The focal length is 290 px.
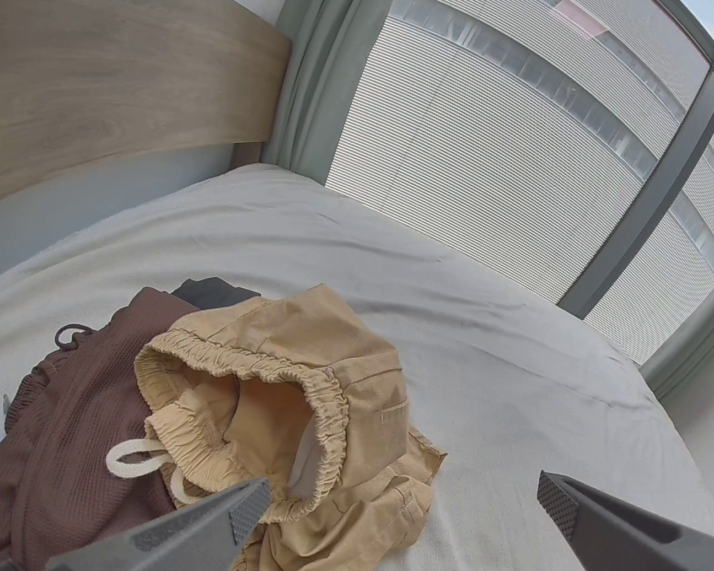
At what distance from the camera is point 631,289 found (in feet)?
3.515

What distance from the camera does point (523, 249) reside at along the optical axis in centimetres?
123.1

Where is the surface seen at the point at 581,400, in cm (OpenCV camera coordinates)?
(54.2, 26.2, 52.1)

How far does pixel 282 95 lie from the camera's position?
985 millimetres

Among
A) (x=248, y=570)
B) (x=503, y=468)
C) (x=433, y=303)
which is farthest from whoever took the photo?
(x=433, y=303)

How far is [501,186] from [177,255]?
1202mm

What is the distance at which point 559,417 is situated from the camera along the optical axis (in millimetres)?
438

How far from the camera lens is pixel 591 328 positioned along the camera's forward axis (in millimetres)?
1125

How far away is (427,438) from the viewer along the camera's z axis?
316mm

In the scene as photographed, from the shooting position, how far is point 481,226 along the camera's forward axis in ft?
4.003

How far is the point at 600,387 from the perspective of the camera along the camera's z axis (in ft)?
2.024

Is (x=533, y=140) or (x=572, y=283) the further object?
(x=572, y=283)

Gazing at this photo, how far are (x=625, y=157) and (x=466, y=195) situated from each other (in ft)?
2.658

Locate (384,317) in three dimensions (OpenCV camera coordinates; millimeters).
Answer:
(47, 56, 503)

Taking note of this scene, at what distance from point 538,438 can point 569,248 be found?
1.186 m

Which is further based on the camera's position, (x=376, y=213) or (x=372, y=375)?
(x=376, y=213)

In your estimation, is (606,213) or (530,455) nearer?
(530,455)

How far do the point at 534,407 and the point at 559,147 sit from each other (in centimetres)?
114.2

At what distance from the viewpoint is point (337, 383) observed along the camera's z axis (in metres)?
0.168

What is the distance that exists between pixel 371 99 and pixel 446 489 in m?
1.278

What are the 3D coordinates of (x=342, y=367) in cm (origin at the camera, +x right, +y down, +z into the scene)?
(-1.0, 5.1, 17.7)

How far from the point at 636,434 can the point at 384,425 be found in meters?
0.848

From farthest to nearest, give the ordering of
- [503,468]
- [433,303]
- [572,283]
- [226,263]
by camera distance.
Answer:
1. [572,283]
2. [433,303]
3. [226,263]
4. [503,468]
